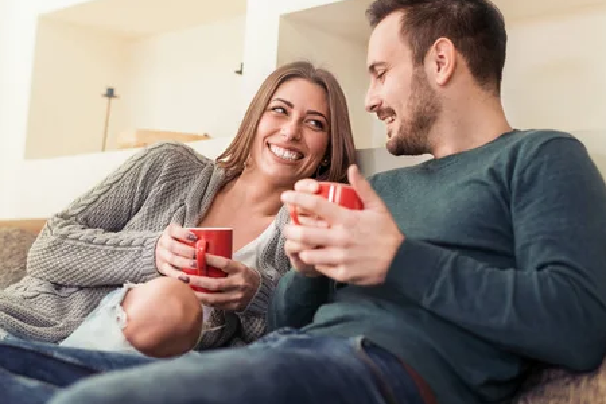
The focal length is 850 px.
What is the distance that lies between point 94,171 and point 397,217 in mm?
1600

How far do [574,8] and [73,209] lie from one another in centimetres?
131

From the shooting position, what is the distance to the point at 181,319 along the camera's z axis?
1555 mm

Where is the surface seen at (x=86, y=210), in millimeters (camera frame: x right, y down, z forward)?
(-512, 21, 1999)

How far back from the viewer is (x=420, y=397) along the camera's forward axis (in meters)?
1.10

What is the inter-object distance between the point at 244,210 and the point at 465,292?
992mm

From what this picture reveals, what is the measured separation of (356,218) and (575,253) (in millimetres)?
309

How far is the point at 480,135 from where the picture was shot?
5.08 feet

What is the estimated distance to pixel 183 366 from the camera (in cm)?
94

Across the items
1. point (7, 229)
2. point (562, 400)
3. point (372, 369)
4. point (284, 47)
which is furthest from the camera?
point (7, 229)

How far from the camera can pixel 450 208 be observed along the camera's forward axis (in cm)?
138

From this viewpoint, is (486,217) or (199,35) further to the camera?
(199,35)

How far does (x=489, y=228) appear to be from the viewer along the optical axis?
1.33 m

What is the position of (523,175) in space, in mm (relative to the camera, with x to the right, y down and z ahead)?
(342, -41, 1317)

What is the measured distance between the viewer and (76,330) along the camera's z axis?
5.60ft

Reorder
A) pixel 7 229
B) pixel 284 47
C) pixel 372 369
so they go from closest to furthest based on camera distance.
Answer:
1. pixel 372 369
2. pixel 284 47
3. pixel 7 229

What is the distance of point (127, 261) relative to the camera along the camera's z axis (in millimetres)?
1860

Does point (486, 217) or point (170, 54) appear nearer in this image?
point (486, 217)

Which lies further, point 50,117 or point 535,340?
point 50,117

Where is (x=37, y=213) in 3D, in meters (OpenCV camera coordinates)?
(-0.96, 0.04, 3.05)

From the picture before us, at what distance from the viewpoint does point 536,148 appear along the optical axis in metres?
1.33

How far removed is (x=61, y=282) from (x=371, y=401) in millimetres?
1096

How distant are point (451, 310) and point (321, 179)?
3.07 feet
